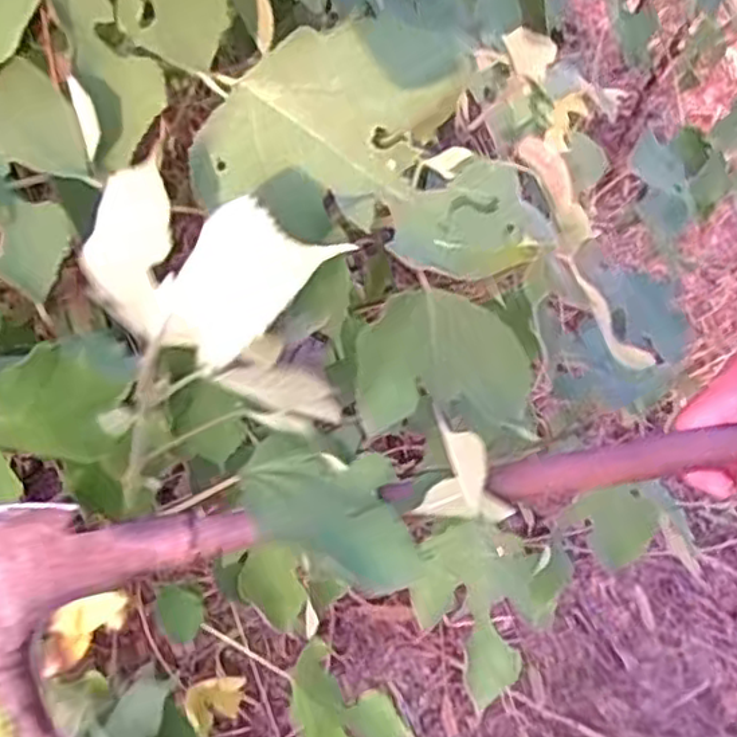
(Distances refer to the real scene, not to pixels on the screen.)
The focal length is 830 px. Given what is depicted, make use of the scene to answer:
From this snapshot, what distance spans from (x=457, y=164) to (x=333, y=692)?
16.08 inches

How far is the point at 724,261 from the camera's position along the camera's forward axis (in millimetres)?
1573

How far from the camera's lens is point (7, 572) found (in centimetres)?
45.9

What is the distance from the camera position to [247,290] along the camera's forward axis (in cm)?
30.8

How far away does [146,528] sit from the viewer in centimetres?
45.3

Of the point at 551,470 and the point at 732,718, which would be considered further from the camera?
the point at 732,718

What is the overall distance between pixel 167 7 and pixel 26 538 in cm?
28.5

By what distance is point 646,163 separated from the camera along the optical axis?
2.873 feet

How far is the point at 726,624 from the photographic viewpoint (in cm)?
118.9

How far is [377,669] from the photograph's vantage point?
1.092m

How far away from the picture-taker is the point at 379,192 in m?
0.431

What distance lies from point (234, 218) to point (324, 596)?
0.404 meters

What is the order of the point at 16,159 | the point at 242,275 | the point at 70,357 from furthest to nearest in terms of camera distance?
the point at 70,357 > the point at 16,159 > the point at 242,275

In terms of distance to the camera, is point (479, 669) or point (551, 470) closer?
point (551, 470)

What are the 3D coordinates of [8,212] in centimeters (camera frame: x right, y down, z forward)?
(-16.0, -6.8, 37.1)

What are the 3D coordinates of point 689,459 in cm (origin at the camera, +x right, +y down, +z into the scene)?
(17.2, 5.0, 44.7)

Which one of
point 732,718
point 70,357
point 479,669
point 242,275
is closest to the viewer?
point 242,275

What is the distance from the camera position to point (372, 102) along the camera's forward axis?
0.435 metres

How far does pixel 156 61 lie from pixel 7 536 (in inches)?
10.34

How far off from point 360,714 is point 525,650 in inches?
22.07

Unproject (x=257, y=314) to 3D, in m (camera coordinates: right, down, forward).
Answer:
(-0.041, -0.019, 0.304)

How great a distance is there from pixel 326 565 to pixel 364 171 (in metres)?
0.319

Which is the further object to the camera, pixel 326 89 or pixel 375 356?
pixel 326 89
